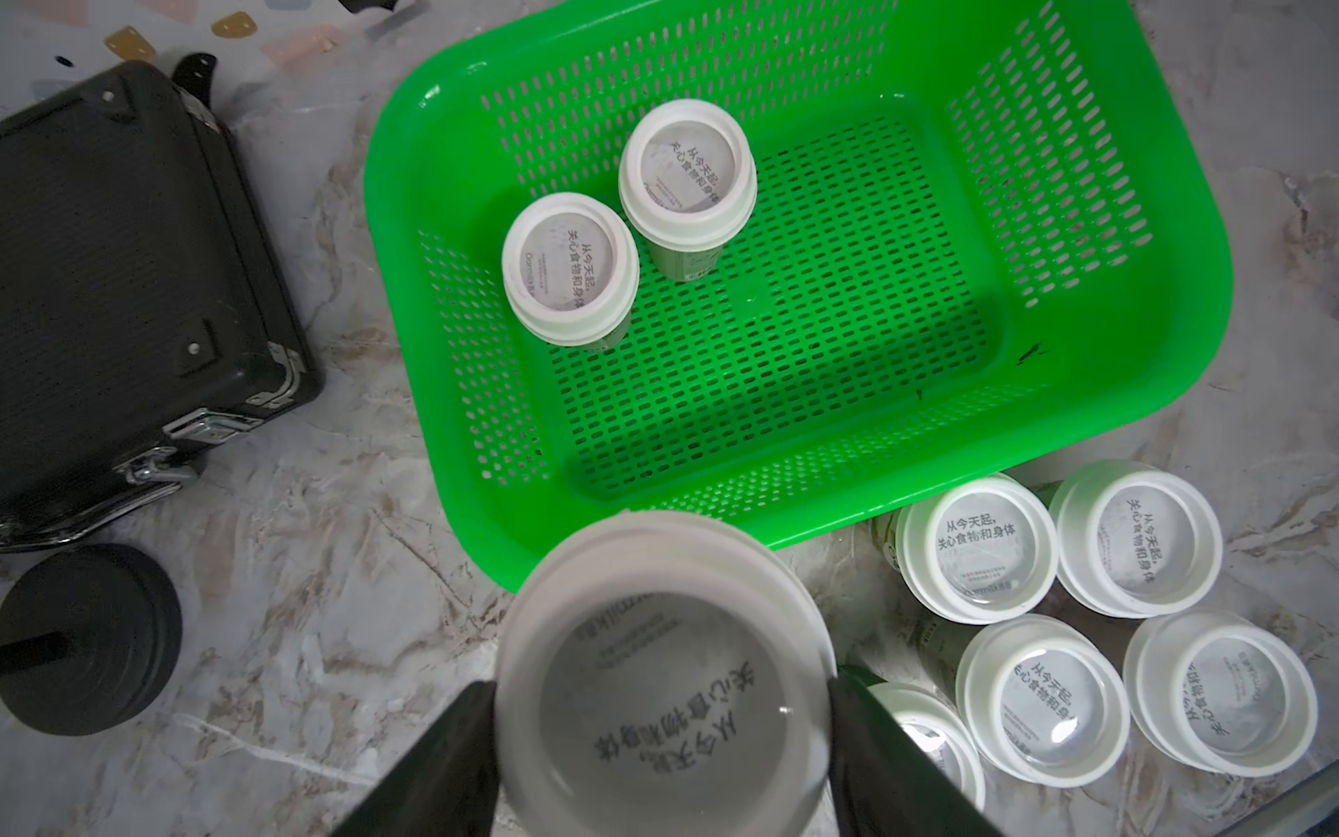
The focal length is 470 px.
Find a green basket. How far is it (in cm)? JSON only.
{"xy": [964, 298], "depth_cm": 30.3}
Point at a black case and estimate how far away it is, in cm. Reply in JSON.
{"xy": [155, 356], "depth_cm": 26.1}
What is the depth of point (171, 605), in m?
0.304
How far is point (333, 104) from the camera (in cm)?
33.7
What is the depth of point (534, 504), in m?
0.258
